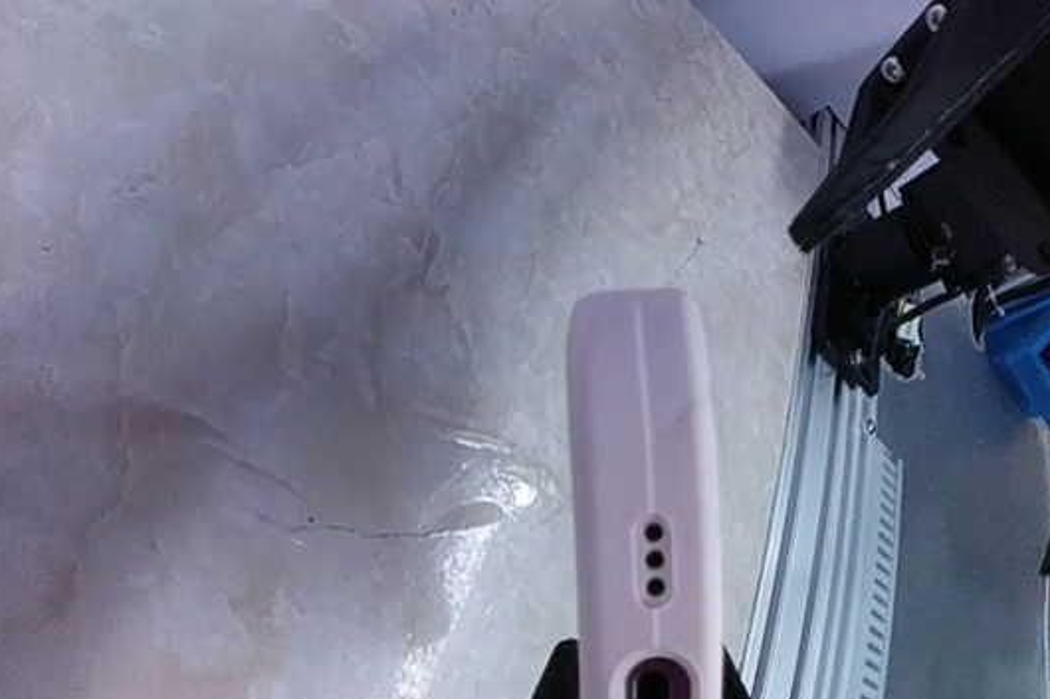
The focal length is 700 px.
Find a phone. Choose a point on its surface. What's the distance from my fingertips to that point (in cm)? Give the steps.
Where the fingertips would meet: pixel (634, 664), depth ≈ 9.4 cm
Phone: pixel (638, 391), depth ≈ 5.9 cm
Ahead = object depth - fingertip depth = 5.9 - 9.4 = -3.5 cm
Right of the fingertips ≈ 0.0 cm
Down from the fingertips ≈ -4.5 cm
Total distance = √(ahead² + right² + down²) = √((-3.5)² + 0.0² + (-4.5)²) = 5.7 cm
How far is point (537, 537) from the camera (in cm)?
24.8
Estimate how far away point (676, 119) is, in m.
0.435
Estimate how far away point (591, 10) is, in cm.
41.9
